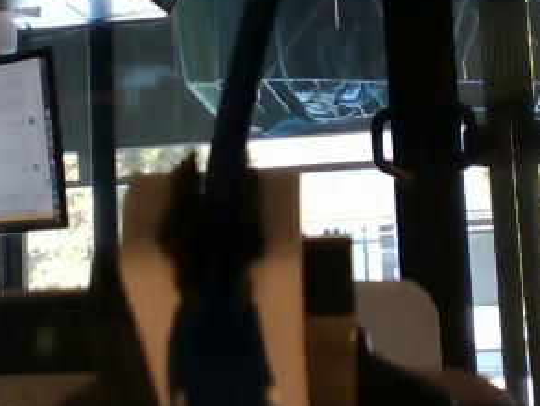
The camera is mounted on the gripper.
Question: Of the point at (338, 150) and the point at (397, 43), which lies nearer to the camera?
Answer: point at (397, 43)

Question: how far between the point at (516, 170) and the point at (397, 43)
In m, please. No need to be exact. Digits only.
Answer: 0.4

Question: Range to the point at (478, 154)? In m, please. No need to be exact. Digits only.
Answer: 2.5

Question: Is the separation between the point at (461, 133) and the camera under 1 metre?
Answer: nope

Question: the point at (434, 56) further than 2 metres from cam
Answer: yep

